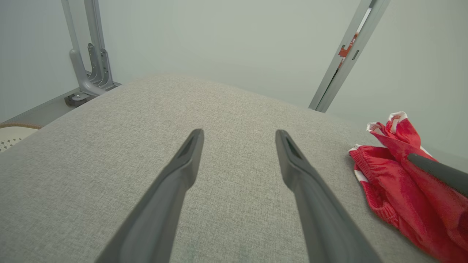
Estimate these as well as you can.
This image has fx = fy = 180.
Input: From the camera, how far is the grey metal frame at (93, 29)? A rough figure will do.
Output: approximately 769 mm
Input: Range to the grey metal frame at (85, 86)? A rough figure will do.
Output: approximately 783 mm
